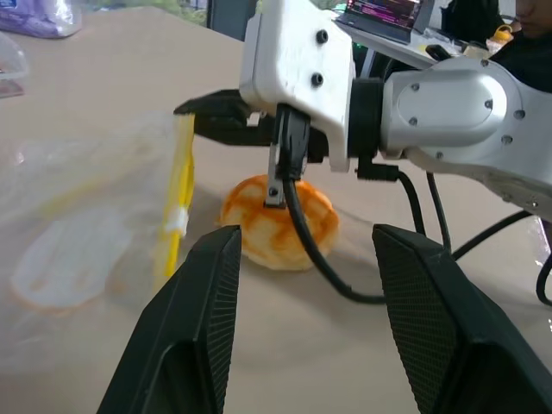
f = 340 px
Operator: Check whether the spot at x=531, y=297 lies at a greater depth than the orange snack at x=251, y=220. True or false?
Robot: true
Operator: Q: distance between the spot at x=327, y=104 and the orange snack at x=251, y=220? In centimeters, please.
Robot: roughly 10.0 cm
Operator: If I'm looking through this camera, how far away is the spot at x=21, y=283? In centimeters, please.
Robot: roughly 18.0 cm
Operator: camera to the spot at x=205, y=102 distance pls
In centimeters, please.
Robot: roughly 21.2 cm
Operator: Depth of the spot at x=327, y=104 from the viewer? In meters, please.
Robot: roughly 0.156 m
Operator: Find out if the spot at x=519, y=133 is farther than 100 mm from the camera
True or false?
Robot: true
